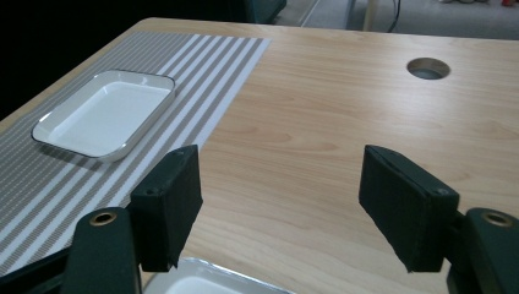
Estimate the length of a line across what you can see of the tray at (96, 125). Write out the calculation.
Physical span ≈ 15.3 cm
Edge pixels: (66, 150), (160, 75)
Span in the image = √((160 - 66)² + (150 - 75)²) = 120 px
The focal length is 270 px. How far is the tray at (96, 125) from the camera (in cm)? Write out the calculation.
Depth = focal length × physical span / span in the image = 270 × 15.3 / 120 = 34.4 cm
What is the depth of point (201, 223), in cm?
24.1
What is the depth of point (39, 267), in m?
0.060
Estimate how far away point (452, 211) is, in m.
0.066
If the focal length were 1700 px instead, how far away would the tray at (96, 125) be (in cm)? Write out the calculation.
Depth = focal length × physical span / span in the image = 1700 × 15.3 / 120 = 216.8 cm
